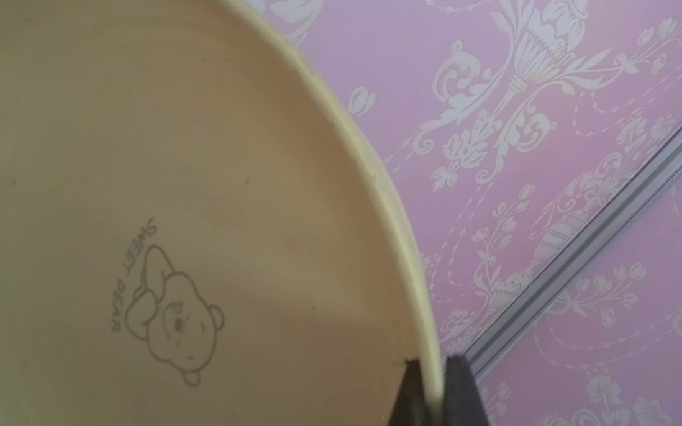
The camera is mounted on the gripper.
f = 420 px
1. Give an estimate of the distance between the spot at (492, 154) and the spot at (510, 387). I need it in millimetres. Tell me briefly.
My estimate is 422 millimetres.
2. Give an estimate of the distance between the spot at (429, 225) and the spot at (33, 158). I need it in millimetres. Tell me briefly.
My estimate is 358 millimetres.
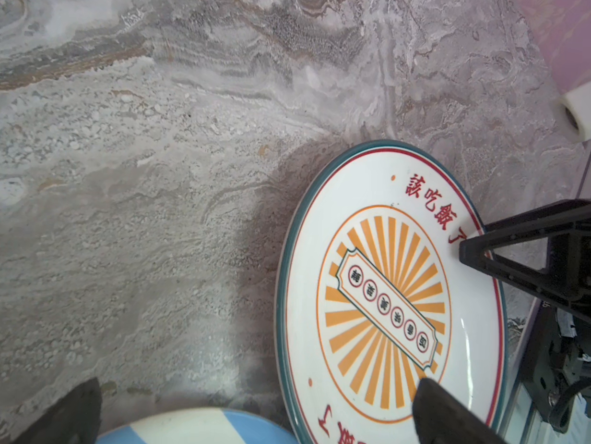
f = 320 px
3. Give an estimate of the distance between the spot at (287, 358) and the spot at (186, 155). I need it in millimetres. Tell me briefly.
My estimate is 103 millimetres.
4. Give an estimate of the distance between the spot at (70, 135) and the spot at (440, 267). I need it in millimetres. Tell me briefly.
My estimate is 249 millimetres.
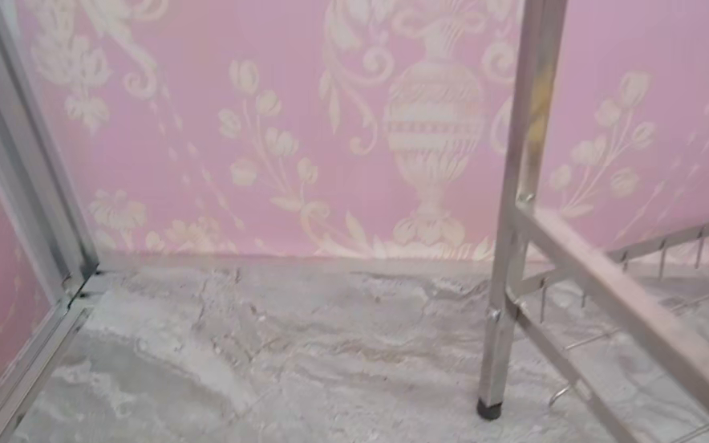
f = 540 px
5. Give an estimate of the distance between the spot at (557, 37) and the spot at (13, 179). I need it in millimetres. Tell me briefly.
My estimate is 426 millimetres.
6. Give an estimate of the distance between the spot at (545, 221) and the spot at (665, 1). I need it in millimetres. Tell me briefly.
My estimate is 240 millimetres.
